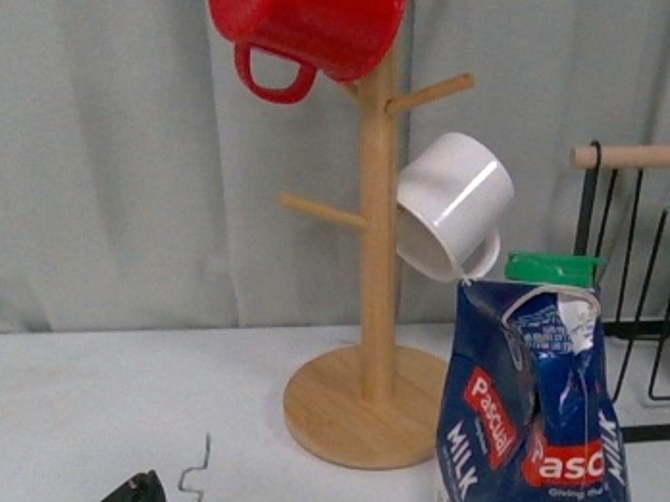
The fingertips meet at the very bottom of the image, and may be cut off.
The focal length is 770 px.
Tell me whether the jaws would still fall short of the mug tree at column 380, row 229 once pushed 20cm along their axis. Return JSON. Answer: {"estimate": true}
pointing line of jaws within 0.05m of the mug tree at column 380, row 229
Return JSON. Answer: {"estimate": false}
